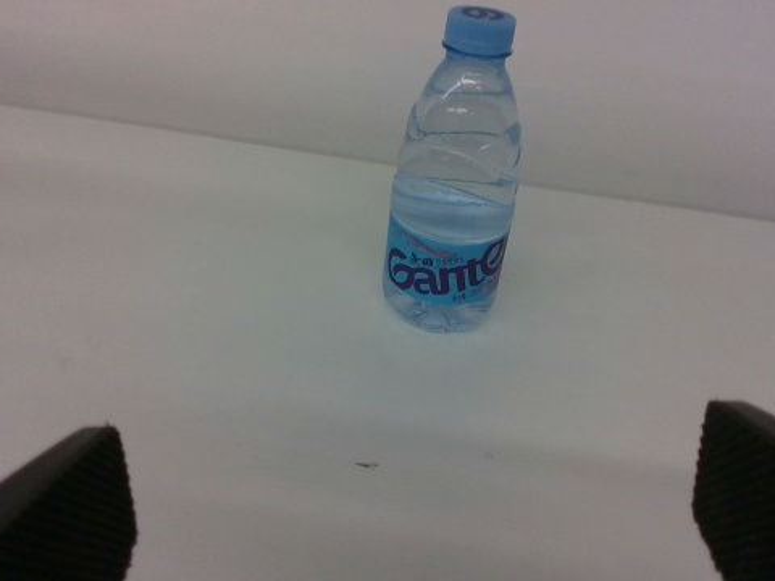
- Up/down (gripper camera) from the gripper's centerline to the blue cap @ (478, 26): up
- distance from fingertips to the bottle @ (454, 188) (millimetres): 241
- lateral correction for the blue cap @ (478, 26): right
